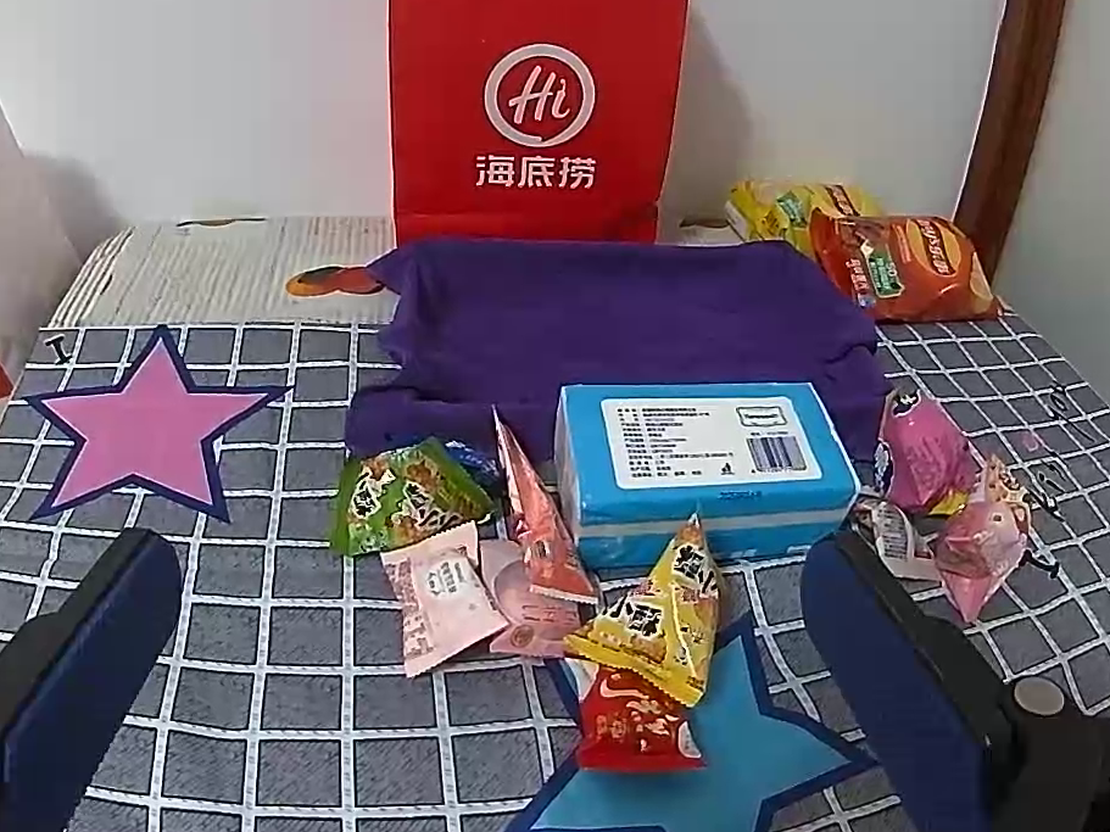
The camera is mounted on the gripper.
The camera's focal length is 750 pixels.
Question: Between the blue box and the red paper bag, what's closest to the camera?
Answer: the blue box

Question: Need the green packet near x=408, y=493's length. Use centimetres.
Answer: 9.0 cm

Question: Find the distance between the yellow packet near x=658, y=621 and the camera. Use centimetres.
Answer: 30.4 cm

Question: whats closer to the camera the purple cloth or the green packet near x=408, y=493
Answer: the green packet

Question: Identify whichever of the pink star near x=152, y=426 and the blue star near x=695, y=781 lies farther from the camera.
Answer: the pink star

Question: Please report the distance between the lens and the red packet near x=634, y=725. Use centimetres.
Answer: 27.6 cm

